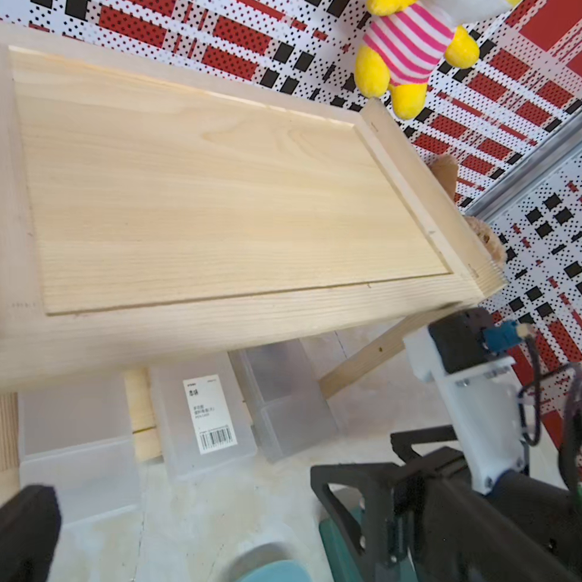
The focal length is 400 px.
The white barcode label located at 201,389 lies roughly 24 cm from the fingertips.
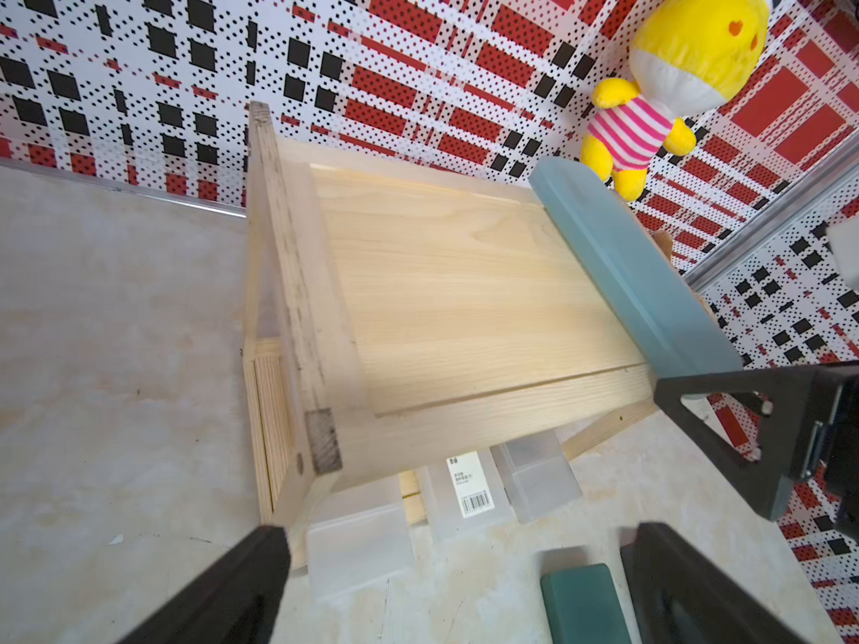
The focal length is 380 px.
The white barcode label located at 466,470 lies roughly 25 cm from the fingertips.
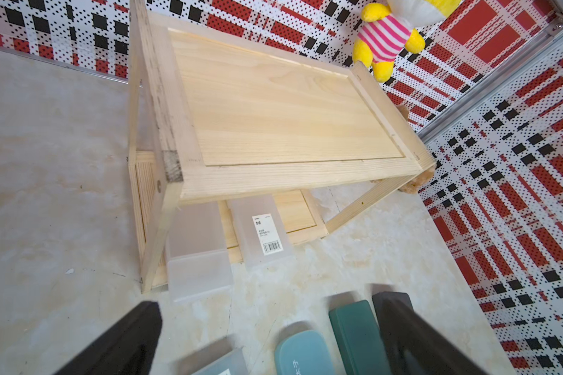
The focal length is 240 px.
The white barcode label located at 271,244 lies roughly 25 cm from the fingertips.
